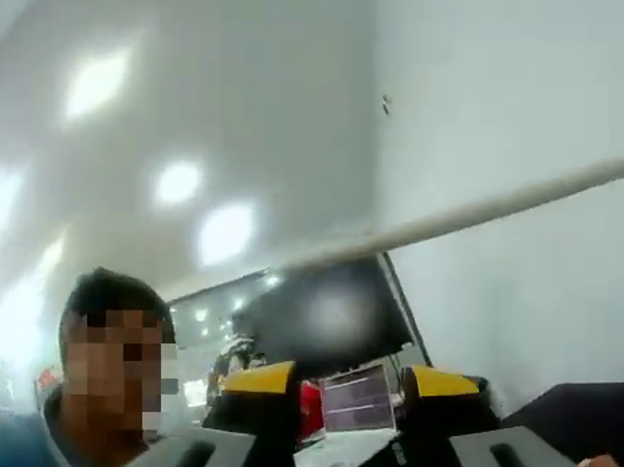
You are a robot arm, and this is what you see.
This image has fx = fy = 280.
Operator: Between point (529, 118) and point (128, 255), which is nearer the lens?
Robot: point (529, 118)
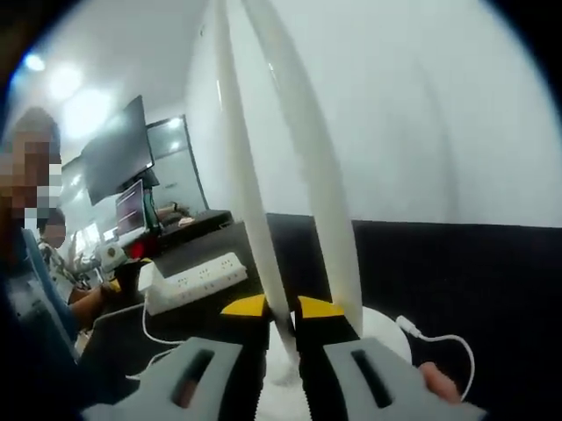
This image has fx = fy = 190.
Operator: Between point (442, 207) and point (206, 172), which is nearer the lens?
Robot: point (442, 207)
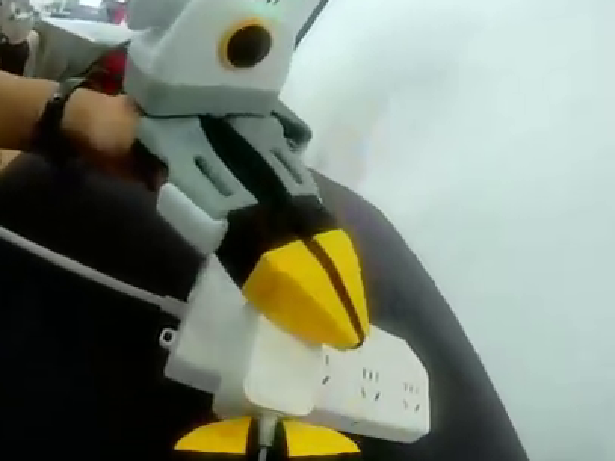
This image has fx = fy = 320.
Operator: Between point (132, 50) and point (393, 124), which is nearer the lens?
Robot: point (132, 50)
